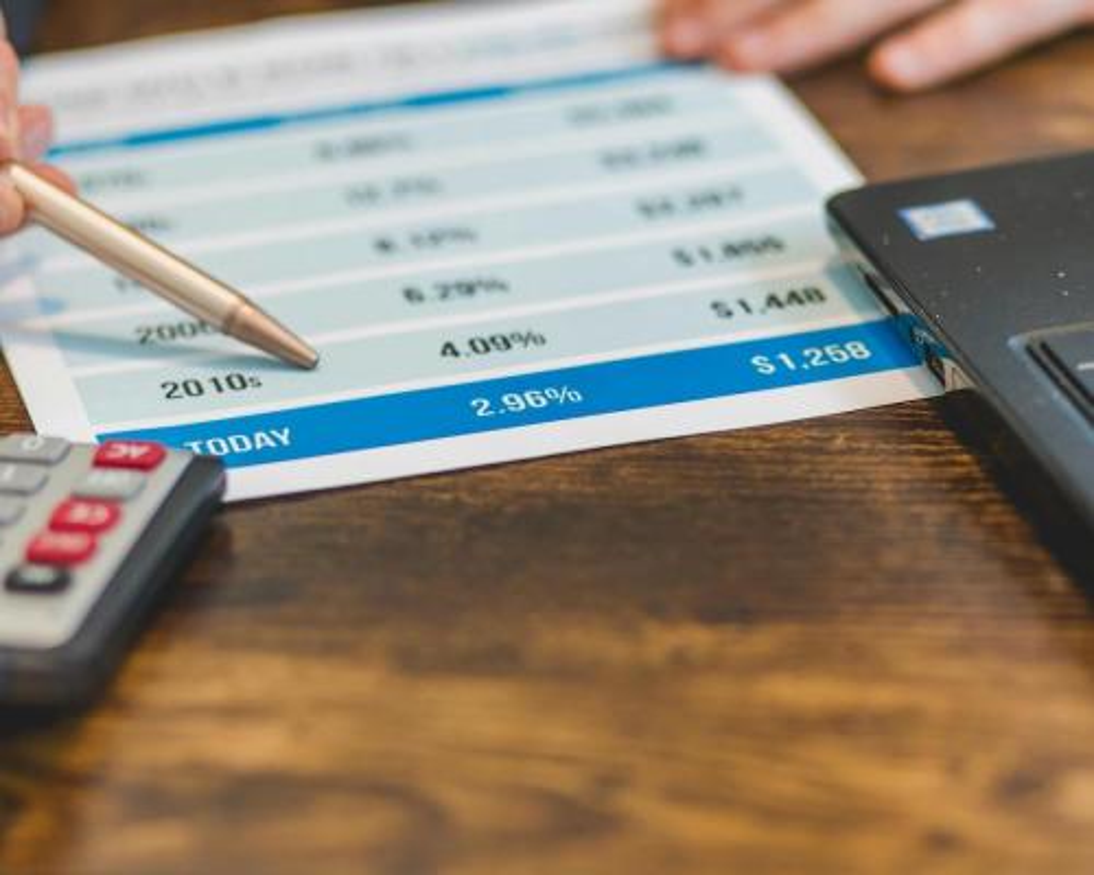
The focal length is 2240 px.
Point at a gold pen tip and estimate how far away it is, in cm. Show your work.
Location: (272, 337)
Edges: (235, 316), (318, 364)
Size in the image = sqrt((318 - 235)^2 + (364 - 316)^2) = 96 px
Real size ≈ 2.1 cm
Distance from the camera = focal length * real size / size in the image = 2240 * 2.1 / 96 = 49.0 cm
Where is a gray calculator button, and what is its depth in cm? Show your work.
Location: (110, 484)
Edges: (77, 486), (145, 480)
Size in the image = sqrt((145 - 77)^2 + (486 - 480)^2) = 68 px
Real size ≈ 1.3 cm
Distance from the camera = focal length * real size / size in the image = 2240 * 1.3 / 68 = 42.8 cm
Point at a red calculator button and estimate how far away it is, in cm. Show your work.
Location: (130, 456)
Edges: (95, 456), (165, 456)
Size in the image = 165 - 95 = 70 px
Real size ≈ 1.3 cm
Distance from the camera = focal length * real size / size in the image = 2240 * 1.3 / 70 = 41.6 cm
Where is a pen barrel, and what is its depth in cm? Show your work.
Location: (127, 250)
Edges: (5, 169), (235, 316)
Size in the image = sqrt((235 - 5)^2 + (316 - 169)^2) = 273 px
Real size ≈ 5.9 cm
Distance from the camera = focal length * real size / size in the image = 2240 * 5.9 / 273 = 48.4 cm
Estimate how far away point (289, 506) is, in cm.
44.7
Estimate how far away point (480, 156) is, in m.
0.57
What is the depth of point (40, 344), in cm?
49.8
